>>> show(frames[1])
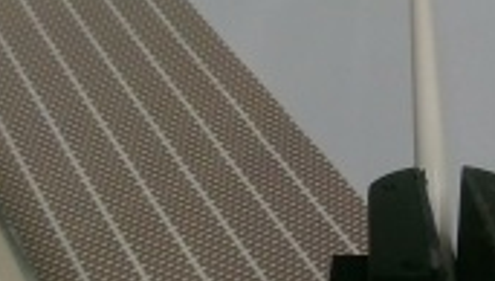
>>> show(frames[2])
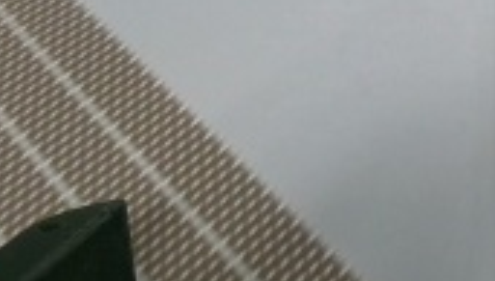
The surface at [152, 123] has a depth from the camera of 0.122m.
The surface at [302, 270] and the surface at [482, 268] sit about 0.030m from each other.
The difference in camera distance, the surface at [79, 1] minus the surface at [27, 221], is 0.025m.
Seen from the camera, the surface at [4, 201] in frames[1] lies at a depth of 0.198m.
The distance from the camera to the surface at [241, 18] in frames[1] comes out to 0.244m.
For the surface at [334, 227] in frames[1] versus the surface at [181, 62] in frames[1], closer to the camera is the surface at [334, 227] in frames[1].
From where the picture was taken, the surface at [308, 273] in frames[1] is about 0.172m away.
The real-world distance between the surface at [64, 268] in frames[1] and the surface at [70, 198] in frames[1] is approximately 0.023m.
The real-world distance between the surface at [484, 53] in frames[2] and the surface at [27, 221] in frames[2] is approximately 0.089m.
